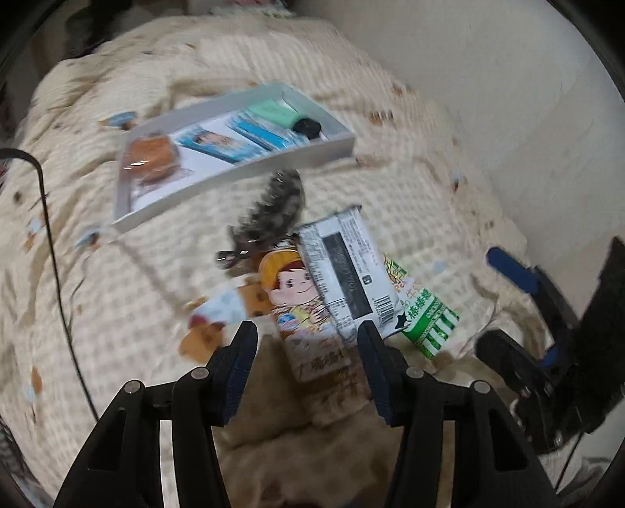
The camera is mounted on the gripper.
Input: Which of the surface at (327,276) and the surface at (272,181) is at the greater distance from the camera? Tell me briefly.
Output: Farther: the surface at (272,181)
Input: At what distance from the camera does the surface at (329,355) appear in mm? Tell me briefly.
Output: The surface at (329,355) sits about 137 millimeters away.
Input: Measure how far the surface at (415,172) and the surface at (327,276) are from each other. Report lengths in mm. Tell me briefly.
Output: Just about 265 millimeters.
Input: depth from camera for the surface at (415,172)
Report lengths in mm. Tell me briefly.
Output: Somewhere near 316 millimeters.
